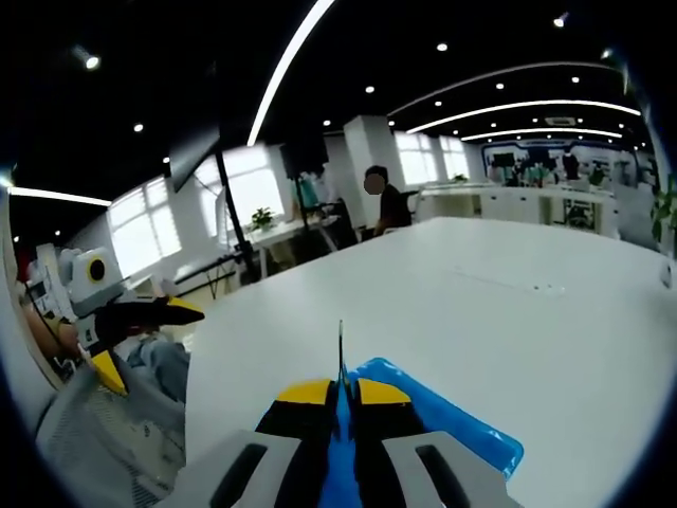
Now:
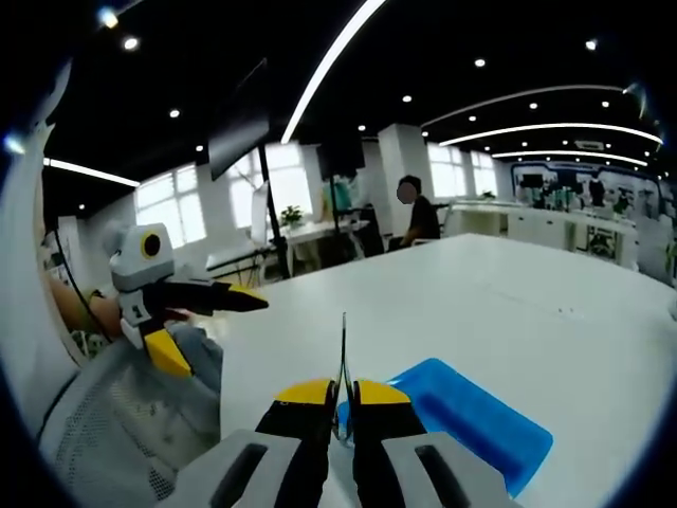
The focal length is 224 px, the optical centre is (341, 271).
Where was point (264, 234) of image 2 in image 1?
[227, 241]
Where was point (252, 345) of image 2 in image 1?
[215, 355]
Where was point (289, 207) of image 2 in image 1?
[259, 210]
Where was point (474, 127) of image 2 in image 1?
[441, 112]
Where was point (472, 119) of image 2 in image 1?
[438, 104]
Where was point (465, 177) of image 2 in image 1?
[436, 162]
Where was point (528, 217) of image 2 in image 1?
[501, 196]
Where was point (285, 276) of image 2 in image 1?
[254, 280]
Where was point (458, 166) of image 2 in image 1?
[427, 152]
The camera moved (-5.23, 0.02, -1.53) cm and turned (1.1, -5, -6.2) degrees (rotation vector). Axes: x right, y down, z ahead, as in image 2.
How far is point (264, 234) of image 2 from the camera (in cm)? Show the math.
In image 1: (227, 241)
Lens distortion: too large to triangulate
Depth by eye ≈ 77.0 cm
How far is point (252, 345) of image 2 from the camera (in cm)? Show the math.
In image 1: (215, 355)
Lens distortion: too large to triangulate
Depth by eye ≈ 38.6 cm
